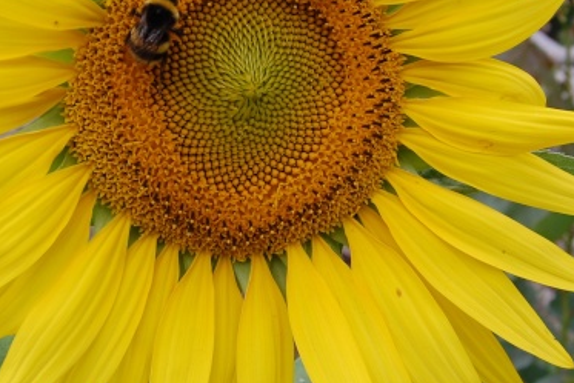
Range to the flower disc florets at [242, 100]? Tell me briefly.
Roughly 40.6 centimetres from the viewpoint.
